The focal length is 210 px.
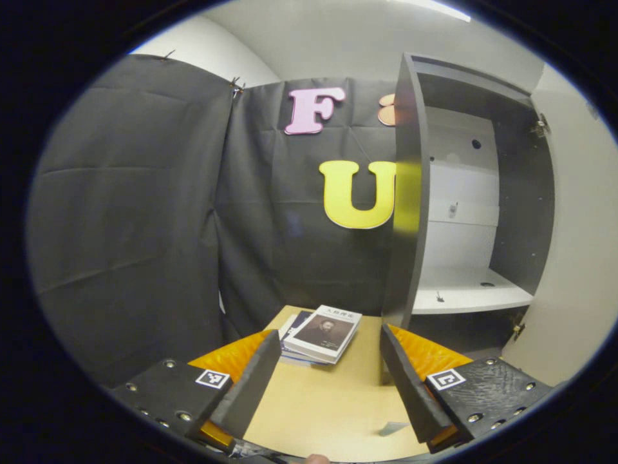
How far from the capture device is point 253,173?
0.82m

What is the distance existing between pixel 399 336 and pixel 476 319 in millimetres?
737

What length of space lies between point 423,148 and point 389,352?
331mm

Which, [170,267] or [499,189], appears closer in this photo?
[499,189]

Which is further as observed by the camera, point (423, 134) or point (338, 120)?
point (338, 120)

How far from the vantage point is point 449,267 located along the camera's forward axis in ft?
1.76

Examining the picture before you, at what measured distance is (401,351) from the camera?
0.310ft

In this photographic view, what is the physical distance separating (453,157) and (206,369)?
722 millimetres

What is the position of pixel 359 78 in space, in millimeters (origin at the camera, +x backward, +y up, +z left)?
(-599, 709, -182)

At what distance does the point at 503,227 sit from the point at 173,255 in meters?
1.16

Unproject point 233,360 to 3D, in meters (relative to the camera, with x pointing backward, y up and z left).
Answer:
(-0.093, -0.084, 0.047)

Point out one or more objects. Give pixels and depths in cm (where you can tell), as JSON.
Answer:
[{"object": "small grey scrap", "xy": [393, 428]}, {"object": "cabinet", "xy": [467, 193], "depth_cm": 48.4}]

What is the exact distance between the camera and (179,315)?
0.69 meters

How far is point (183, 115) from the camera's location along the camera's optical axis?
0.65m

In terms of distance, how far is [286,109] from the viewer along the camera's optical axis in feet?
2.37

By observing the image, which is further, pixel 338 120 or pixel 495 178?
pixel 338 120

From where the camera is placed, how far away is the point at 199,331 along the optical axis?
729mm

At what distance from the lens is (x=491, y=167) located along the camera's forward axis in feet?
1.44
